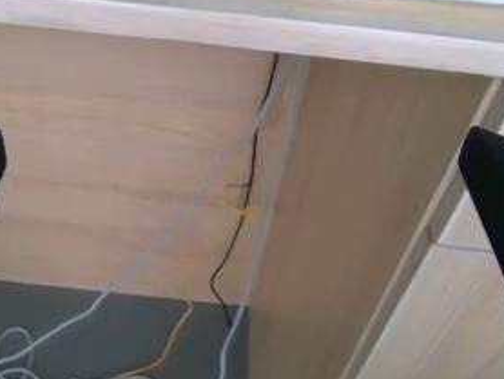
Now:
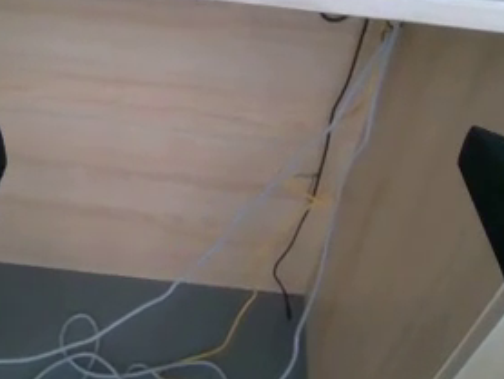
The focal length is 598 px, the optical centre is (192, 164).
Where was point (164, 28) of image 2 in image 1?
[75, 34]
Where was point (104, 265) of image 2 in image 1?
[42, 276]
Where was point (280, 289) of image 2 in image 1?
[217, 300]
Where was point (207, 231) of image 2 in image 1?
[142, 242]
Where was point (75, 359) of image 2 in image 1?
[6, 375]
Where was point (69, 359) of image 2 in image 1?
[0, 375]
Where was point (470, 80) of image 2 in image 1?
[360, 93]
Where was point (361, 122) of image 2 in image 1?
[286, 132]
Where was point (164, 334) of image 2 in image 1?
[100, 348]
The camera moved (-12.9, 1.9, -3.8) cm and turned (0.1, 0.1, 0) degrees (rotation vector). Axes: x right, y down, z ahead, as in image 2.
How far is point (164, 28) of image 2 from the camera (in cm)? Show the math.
Match in image 1: (75, 34)
Lens distortion: small
Without the rotation = (75, 34) rotated by (-0.1, -0.1, 0) degrees = (74, 35)
Parallax in x = 74 - 164 = -90 px
Pixels from centre = 74 - 192 = -118 px
Depth = (focal length * move right - pixels from centre * move ahead) / parallax = (598 * (-12.9) - (-118) * (-3.8)) / (-90) = (-7714.2 - 448.4) / (-90) = -8162.6 / (-90) = 90.7 cm
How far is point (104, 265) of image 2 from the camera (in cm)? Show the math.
Match in image 1: (42, 276)
Lens distortion: small
Without the rotation = (42, 276) rotated by (-0.1, -0.1, 0) degrees = (41, 277)
Parallax in x = 41 - 104 = -63 px
Pixels from centre = 41 - 192 = -151 px
Depth = (focal length * move right - pixels from centre * move ahead) / parallax = (598 * (-12.9) - (-151) * (-3.8)) / (-63) = (-7714.2 - 573.8) / (-63) = -8288 / (-63) = 131.6 cm
